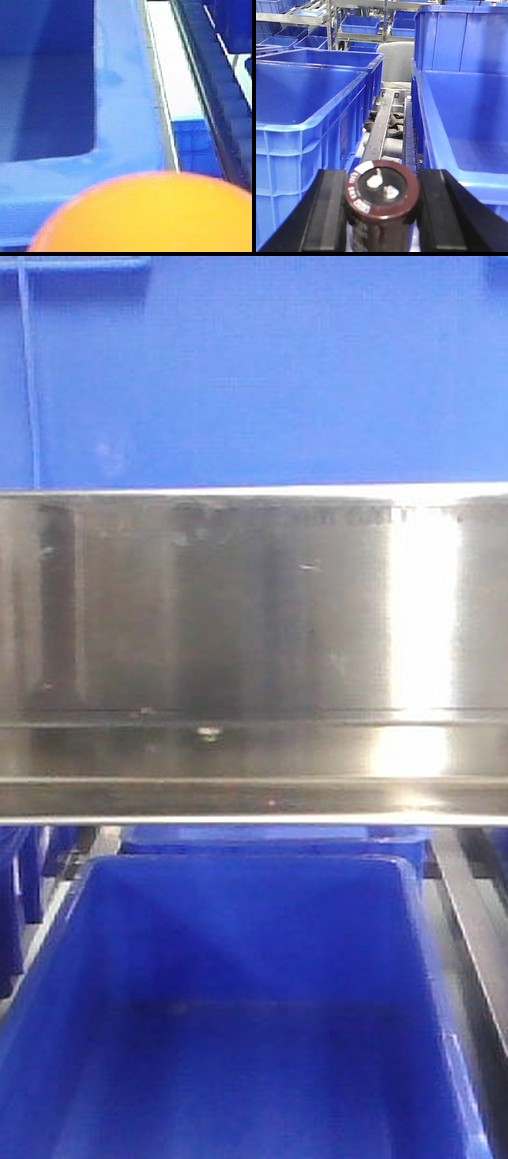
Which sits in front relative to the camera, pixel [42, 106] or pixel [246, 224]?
pixel [246, 224]

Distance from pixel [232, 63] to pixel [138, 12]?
15.2 inches

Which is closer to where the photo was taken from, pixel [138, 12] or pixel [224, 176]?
pixel [138, 12]

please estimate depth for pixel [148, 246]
3.8 inches

